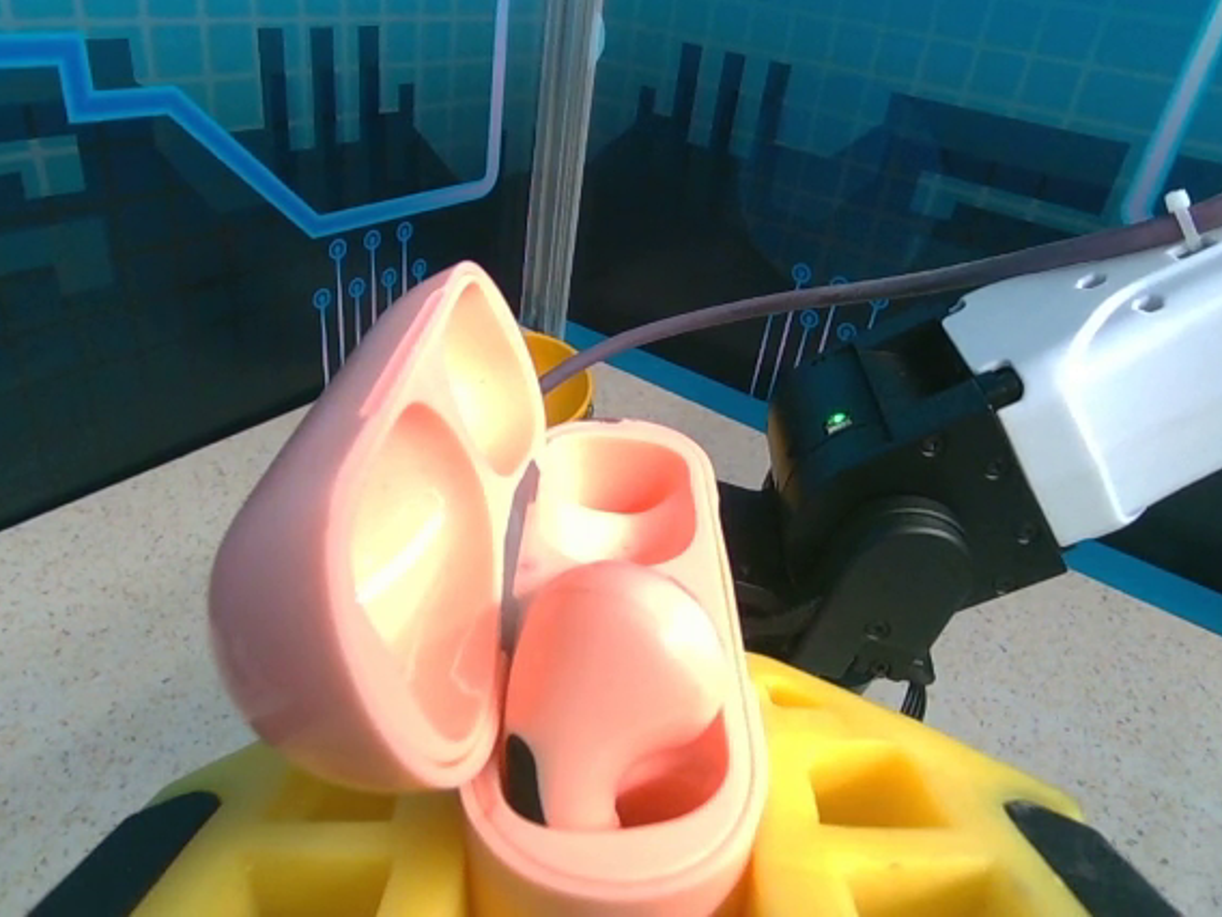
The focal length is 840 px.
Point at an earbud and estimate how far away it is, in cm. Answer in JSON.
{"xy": [622, 664], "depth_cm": 5.3}
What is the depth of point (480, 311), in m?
0.086
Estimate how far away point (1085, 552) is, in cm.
66.8
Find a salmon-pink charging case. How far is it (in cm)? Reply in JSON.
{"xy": [368, 556], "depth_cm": 5.2}
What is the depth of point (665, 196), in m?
0.811
